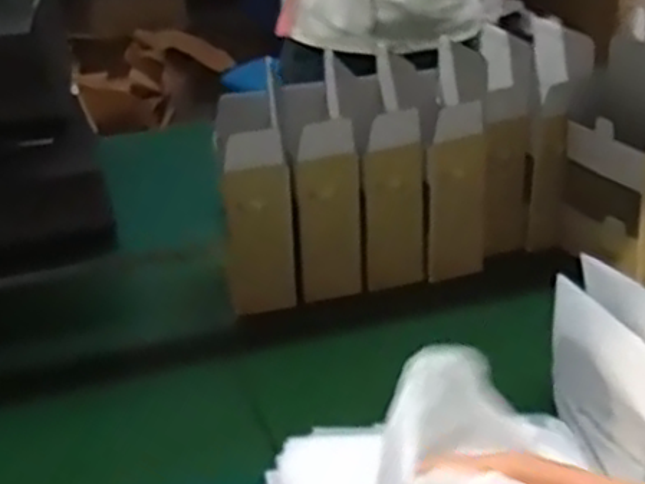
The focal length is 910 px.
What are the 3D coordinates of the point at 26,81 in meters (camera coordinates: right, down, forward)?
(-0.330, -0.179, 1.021)

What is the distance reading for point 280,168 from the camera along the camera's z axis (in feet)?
2.937

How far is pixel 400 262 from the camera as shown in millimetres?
978

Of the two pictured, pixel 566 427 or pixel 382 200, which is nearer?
pixel 566 427

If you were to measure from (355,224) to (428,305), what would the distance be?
12.0 cm

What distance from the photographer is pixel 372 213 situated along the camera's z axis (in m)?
0.942

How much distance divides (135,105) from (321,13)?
0.771 meters

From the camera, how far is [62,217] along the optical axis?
3.318 feet

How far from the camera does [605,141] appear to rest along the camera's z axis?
0.926m

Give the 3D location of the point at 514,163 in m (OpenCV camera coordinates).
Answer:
(0.209, -0.086, 0.997)

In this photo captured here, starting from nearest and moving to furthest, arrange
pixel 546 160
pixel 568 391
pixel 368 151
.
pixel 568 391 → pixel 368 151 → pixel 546 160

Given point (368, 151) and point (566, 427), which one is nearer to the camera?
point (566, 427)

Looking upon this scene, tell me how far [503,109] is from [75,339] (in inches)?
19.99

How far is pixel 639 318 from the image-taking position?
2.268ft

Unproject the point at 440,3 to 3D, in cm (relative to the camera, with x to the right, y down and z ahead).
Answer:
(18.7, -37.7, 145.4)

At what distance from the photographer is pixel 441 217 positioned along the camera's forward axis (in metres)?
0.969

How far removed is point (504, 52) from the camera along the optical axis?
3.235 feet

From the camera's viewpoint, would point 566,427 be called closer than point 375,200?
Yes

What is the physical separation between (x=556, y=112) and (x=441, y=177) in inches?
5.78

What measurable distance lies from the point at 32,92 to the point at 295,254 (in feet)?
1.191

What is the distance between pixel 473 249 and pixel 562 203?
0.375ft

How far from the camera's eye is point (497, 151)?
39.05 inches

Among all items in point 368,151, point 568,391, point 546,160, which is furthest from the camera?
point 546,160
